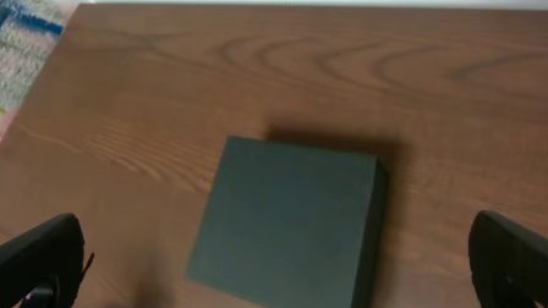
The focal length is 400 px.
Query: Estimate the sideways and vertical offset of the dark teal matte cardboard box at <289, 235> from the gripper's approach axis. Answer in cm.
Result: right by 1.9; down by 25.0
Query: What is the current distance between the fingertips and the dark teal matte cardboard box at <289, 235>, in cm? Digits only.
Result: 36.6
